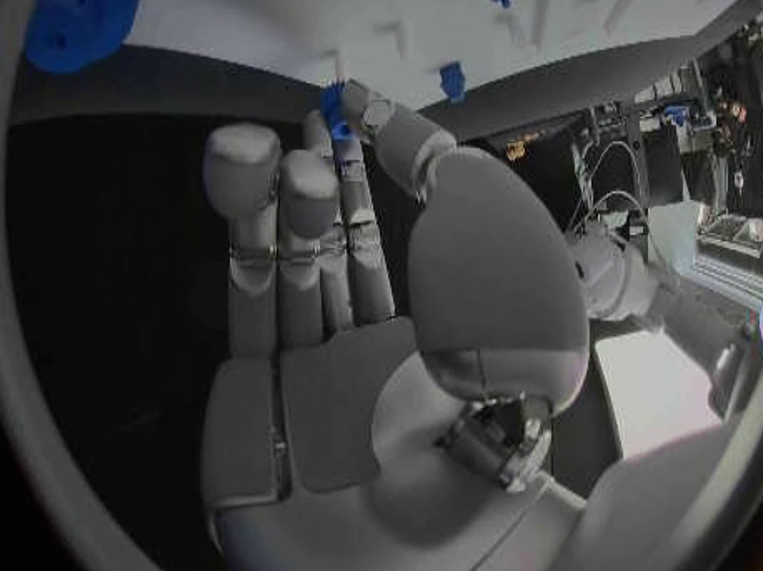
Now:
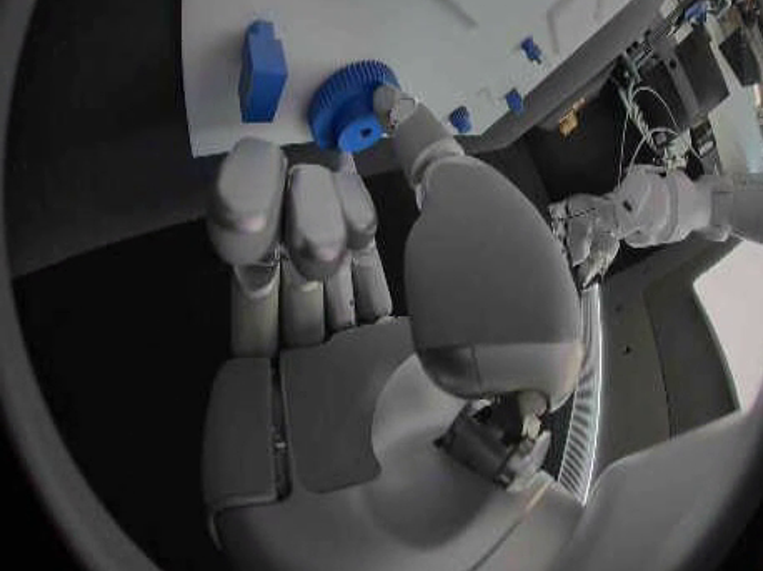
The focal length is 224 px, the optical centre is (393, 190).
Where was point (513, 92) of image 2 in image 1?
[455, 67]
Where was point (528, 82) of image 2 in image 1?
[483, 68]
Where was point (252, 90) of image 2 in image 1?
moved
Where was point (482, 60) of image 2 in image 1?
out of view
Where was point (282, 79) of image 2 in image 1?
moved
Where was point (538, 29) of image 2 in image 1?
out of view
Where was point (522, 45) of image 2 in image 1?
out of view
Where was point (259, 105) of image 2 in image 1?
moved
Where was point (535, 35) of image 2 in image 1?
out of view
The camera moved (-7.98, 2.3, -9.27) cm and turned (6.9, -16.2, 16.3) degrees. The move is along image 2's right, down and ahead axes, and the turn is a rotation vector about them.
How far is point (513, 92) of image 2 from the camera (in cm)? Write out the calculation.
In image 1: (455, 67)
Lens distortion: too large to triangulate
Estimated depth ≈ 25.3 cm
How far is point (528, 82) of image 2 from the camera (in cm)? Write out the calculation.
In image 1: (483, 68)
Lens distortion: too large to triangulate
Estimated depth ≈ 26.5 cm
